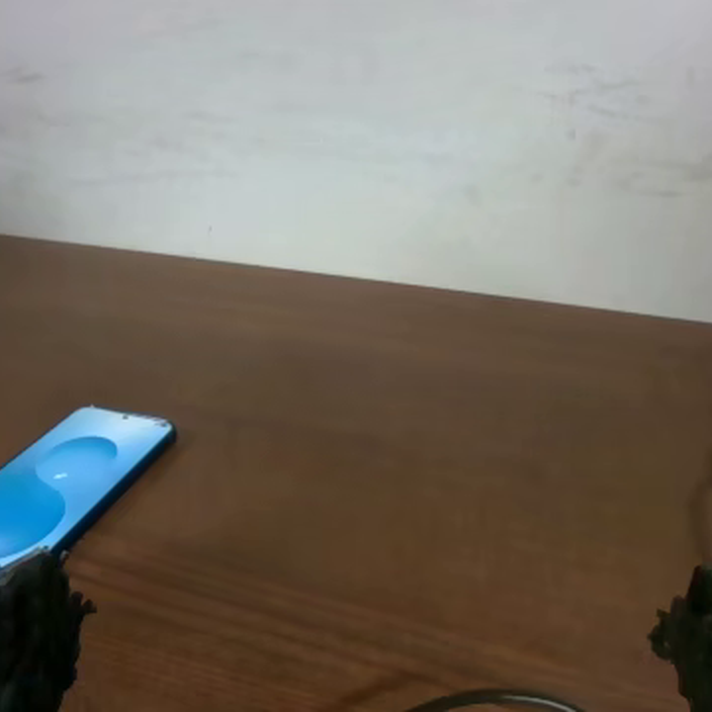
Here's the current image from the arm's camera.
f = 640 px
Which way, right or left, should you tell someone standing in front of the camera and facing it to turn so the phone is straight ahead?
right
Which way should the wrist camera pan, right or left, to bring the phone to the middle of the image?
left
